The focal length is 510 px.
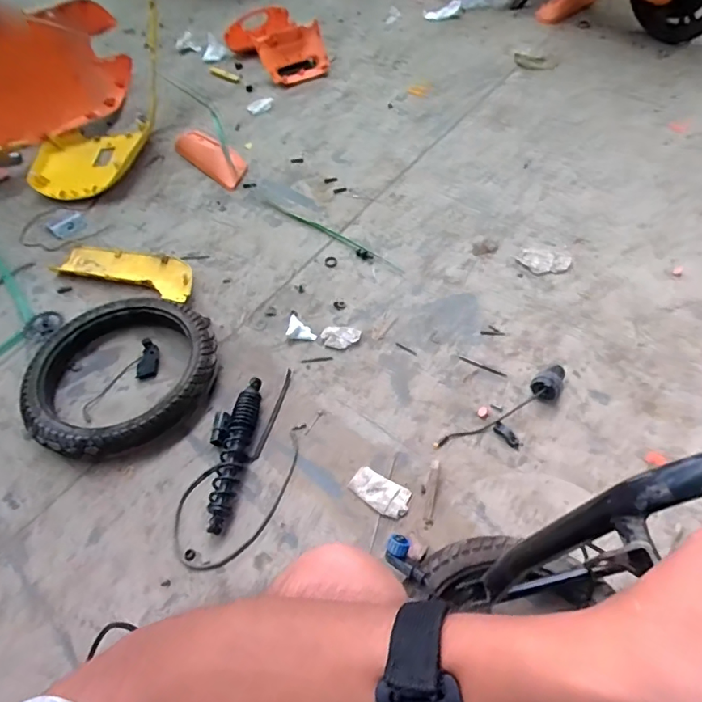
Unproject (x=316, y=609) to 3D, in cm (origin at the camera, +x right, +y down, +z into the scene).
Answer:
(-1.7, 12.7, 24.8)

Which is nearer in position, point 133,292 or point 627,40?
point 133,292

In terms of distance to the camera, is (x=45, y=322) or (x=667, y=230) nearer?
(x=45, y=322)

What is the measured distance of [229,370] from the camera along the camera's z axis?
968mm

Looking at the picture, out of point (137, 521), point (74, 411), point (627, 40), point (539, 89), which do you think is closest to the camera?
point (137, 521)

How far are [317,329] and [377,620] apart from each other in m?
0.831

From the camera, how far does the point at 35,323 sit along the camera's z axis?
99.2 centimetres

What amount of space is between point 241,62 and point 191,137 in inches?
20.84

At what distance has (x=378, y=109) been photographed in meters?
1.564

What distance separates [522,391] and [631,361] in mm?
225

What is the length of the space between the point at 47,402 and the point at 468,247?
92.5 centimetres

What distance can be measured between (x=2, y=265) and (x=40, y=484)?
51.0cm

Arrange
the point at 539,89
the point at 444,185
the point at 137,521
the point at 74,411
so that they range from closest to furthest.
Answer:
1. the point at 137,521
2. the point at 74,411
3. the point at 444,185
4. the point at 539,89

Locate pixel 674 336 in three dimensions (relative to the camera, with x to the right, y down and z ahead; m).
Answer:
(0.639, -0.028, 0.997)

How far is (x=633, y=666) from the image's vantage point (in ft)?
0.591

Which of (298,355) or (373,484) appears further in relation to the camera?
(298,355)

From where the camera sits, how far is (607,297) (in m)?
1.064

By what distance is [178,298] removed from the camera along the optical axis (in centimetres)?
106.7

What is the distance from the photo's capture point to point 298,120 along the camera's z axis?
5.051 ft

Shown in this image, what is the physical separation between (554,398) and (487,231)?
0.485m

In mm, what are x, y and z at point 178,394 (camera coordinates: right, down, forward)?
(-304, 76, 890)

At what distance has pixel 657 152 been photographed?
1.369m

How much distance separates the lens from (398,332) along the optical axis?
1.041m
